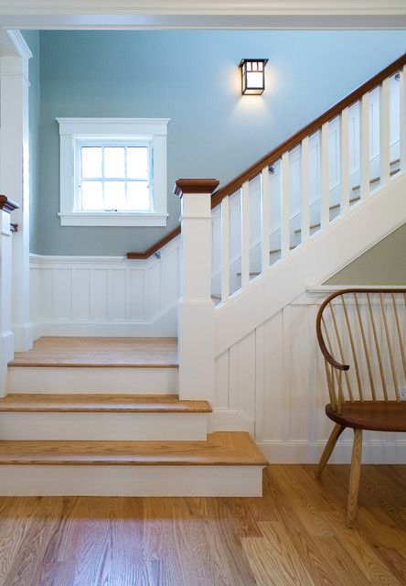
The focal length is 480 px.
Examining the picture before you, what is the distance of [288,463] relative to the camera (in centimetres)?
260

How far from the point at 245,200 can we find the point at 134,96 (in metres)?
1.84

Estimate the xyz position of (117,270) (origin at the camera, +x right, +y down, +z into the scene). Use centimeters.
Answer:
(-68, -18, 384)

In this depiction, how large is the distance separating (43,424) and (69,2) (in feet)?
6.89

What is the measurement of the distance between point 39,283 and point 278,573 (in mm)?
2822

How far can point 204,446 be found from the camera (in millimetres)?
2322

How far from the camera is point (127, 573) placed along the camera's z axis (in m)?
1.61

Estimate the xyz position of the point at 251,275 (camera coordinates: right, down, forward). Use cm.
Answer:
(36, -13, 357)

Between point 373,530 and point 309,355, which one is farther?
point 309,355

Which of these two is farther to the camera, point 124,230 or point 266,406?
point 124,230

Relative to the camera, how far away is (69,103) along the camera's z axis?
3.82 meters

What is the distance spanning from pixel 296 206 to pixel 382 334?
5.05 feet

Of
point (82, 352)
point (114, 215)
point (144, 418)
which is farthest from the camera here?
point (114, 215)

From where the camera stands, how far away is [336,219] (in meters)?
2.59

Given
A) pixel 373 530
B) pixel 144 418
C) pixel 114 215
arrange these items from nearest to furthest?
1. pixel 373 530
2. pixel 144 418
3. pixel 114 215

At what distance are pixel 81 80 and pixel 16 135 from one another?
3.67ft

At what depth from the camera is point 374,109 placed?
3771 mm

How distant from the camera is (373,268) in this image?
2.61m

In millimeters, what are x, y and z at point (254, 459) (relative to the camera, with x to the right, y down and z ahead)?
(234, 753, 2174)

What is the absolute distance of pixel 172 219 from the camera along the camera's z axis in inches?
153

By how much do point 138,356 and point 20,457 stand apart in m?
0.88

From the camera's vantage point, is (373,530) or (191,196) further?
(191,196)

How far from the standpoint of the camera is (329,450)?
7.66 ft
